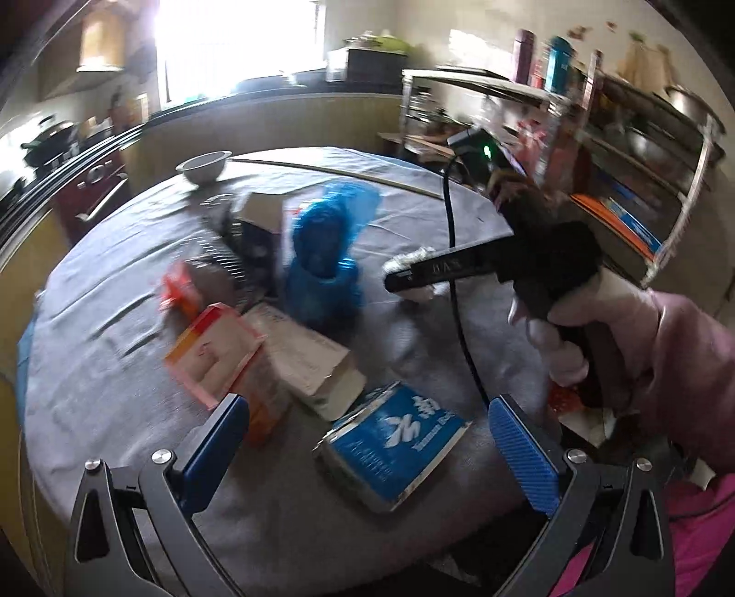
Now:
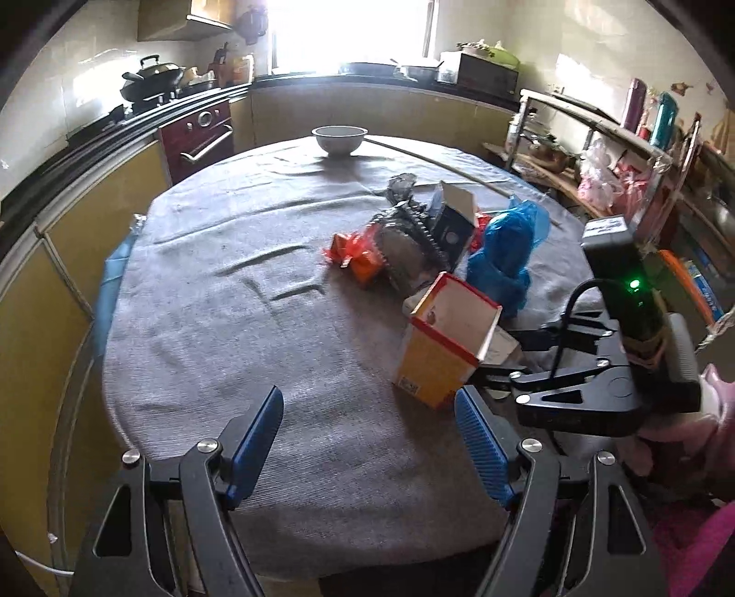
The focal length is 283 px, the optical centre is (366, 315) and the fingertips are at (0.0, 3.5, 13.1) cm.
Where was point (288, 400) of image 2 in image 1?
[134, 450]
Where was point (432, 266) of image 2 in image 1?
[240, 288]
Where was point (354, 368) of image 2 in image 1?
[183, 411]
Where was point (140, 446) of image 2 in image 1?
[56, 503]
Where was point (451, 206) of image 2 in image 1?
[245, 220]
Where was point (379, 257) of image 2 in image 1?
[196, 292]
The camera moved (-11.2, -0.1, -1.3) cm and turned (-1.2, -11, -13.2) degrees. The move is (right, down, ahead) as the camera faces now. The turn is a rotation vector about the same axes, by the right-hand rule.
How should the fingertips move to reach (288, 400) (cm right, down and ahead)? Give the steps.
Same point in image 1: (134, 450)
Lens distortion: too large to triangulate
Estimated depth ≈ 19.7 cm
Right of the camera ≈ -5.8 cm
Down from the camera ≈ 6.3 cm
From the fingertips = (right, down, depth) − fingertips = (-5.8, 6.3, 19.7) − (0.0, 3.5, 13.1) = (-5.8, 2.8, 6.6) cm
Between the fingers? no
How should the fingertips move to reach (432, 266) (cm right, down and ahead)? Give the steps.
Same point in image 1: (240, 288)
Lens distortion: too large to triangulate
Estimated depth ≈ 25.1 cm
Right of the camera ≈ 6.1 cm
Down from the camera ≈ -4.5 cm
From the fingertips = (right, down, depth) − fingertips = (6.1, -4.5, 25.1) − (0.0, 3.5, 13.1) = (6.1, -8.0, 12.0) cm
Between the fingers? no
